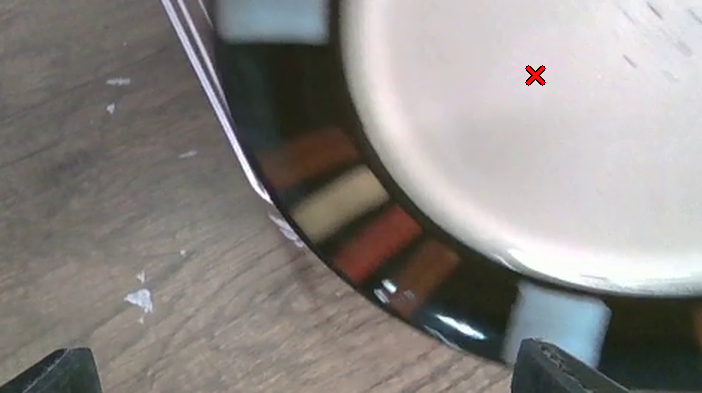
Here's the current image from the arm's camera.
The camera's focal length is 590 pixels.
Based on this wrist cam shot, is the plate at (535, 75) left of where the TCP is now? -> no
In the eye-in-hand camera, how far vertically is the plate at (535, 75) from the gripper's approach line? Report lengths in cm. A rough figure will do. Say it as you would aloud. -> up by three centimetres
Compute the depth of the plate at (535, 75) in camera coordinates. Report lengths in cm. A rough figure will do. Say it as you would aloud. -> fifteen centimetres
